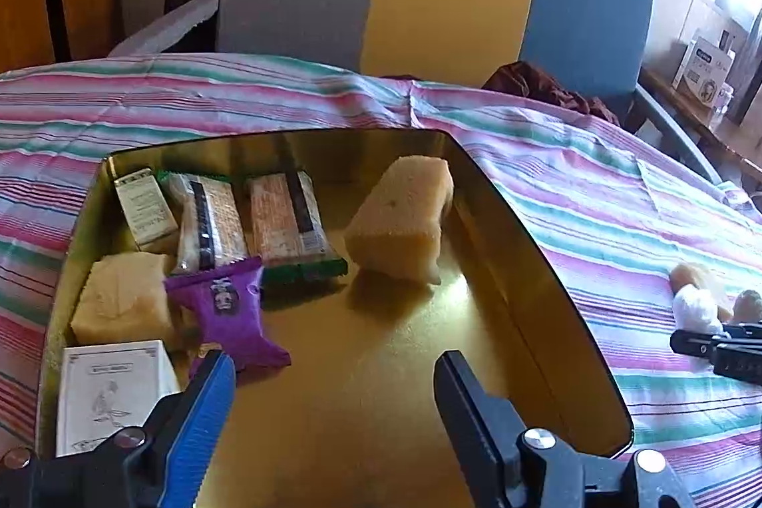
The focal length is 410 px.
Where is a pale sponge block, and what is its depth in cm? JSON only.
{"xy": [123, 299], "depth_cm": 20.3}
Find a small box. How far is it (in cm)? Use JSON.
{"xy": [146, 206], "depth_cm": 25.8}
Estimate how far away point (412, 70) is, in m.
0.908
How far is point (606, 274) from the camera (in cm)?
30.9
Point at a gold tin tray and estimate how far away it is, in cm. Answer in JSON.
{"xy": [536, 276], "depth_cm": 23.2}
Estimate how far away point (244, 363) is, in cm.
21.1
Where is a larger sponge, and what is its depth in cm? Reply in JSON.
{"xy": [399, 220], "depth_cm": 23.1}
